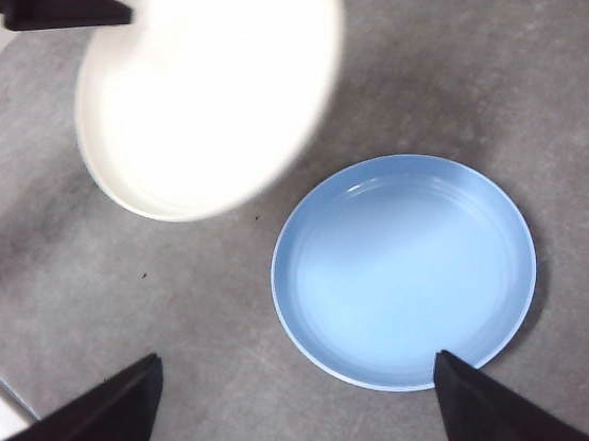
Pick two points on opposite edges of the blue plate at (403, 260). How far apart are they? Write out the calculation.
Real size: about 19.7 cm
Opposite edges: (283, 323), (522, 219)
Size in pixels = sqrt((522 - 283)^2 + (323 - 219)^2) = 261 px
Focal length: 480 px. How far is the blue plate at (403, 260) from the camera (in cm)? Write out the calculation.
Depth = focal length * real size / size in pixels = 480 * 19.7 / 261 = 36.2 cm
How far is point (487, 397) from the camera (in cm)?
9.5
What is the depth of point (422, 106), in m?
0.460
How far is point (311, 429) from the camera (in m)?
0.357
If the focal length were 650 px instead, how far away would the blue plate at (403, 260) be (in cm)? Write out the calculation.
Depth = focal length * real size / size in pixels = 650 * 19.7 / 261 = 49.1 cm
